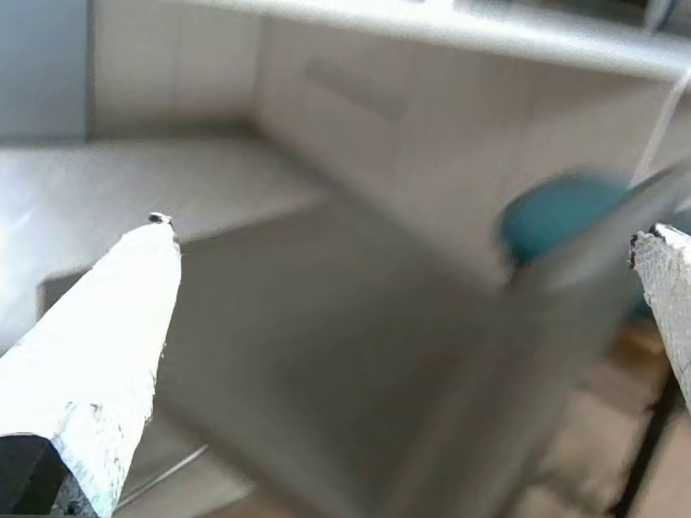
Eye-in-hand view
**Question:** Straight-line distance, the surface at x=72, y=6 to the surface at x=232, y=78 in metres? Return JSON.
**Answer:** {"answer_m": 0.70}

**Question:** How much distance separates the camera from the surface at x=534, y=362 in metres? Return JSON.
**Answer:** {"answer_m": 0.38}

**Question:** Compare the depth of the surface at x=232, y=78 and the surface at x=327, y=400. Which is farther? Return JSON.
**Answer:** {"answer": "surface at x=232, y=78"}

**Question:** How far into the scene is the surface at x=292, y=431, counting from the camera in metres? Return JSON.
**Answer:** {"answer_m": 0.43}

